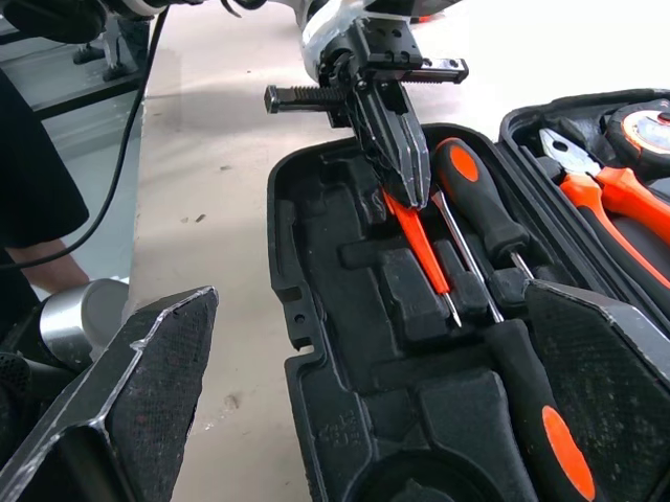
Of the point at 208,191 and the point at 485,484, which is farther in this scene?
the point at 208,191

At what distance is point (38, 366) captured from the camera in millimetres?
290

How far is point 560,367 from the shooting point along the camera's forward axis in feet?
0.277

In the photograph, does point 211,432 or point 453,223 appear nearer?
point 211,432

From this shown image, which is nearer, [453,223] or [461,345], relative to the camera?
[461,345]

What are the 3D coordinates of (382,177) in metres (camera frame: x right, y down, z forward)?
(0.030, -0.041, 0.228)

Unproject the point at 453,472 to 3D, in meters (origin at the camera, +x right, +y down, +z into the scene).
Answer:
(0.046, 0.081, 0.150)

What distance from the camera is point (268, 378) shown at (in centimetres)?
19.5

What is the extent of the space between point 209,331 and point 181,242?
0.572ft

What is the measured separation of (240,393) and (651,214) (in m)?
0.223

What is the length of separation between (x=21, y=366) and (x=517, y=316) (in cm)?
31.1

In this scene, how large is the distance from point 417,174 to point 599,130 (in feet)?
0.440

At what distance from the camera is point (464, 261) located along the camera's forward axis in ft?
0.676

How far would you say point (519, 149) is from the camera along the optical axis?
23.9cm

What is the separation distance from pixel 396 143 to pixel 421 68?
49 mm

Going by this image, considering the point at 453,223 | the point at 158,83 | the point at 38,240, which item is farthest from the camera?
the point at 38,240

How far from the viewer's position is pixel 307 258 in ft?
0.719

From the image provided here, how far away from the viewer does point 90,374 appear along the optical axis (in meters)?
0.062

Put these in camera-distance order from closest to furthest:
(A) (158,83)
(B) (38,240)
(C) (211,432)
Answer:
1. (C) (211,432)
2. (A) (158,83)
3. (B) (38,240)

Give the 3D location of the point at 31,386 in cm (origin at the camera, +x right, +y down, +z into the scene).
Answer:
(-20.1, 9.2, 27.6)

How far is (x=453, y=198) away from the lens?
229 mm

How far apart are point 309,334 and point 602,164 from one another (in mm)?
199

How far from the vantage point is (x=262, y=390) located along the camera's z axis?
0.628 ft
